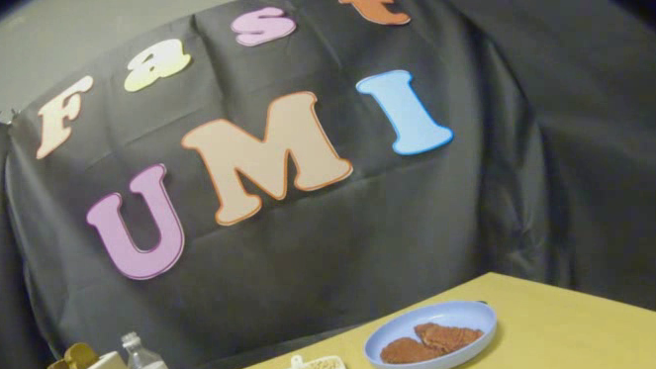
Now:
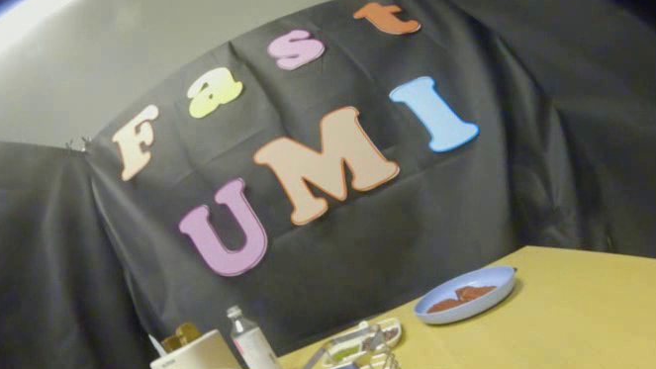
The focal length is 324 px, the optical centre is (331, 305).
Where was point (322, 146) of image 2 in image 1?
[265, 134]
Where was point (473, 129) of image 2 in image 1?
[446, 134]
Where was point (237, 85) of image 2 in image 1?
[185, 58]
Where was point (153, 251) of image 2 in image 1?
[57, 244]
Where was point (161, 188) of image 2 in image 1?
[74, 170]
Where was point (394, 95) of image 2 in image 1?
[361, 85]
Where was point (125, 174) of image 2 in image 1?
[40, 152]
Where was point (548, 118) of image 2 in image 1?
[529, 133]
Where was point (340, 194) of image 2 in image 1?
[279, 192]
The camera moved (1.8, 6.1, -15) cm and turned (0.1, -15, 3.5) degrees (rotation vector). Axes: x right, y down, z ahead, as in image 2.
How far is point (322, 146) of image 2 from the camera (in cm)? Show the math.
Same point in image 1: (265, 134)
Lens distortion: too large to triangulate
Depth ≈ 87.1 cm
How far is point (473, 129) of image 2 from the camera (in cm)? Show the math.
Same point in image 1: (446, 134)
Lens distortion: too large to triangulate
Depth ≈ 72.2 cm
